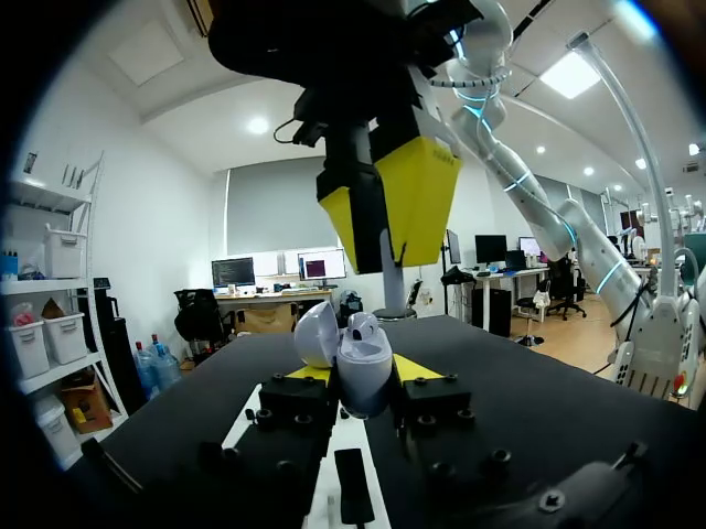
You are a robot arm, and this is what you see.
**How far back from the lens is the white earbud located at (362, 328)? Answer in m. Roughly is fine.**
Roughly 0.10 m from the viewpoint.

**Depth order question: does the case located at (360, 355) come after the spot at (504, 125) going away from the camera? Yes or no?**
No.

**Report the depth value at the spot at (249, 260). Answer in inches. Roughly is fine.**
100 in.

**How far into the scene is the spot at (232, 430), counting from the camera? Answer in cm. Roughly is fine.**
Around 19 cm.

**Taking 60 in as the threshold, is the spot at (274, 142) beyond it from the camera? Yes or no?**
Yes.

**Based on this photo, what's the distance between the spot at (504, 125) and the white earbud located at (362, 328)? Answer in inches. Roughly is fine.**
Straight line: 117 in.

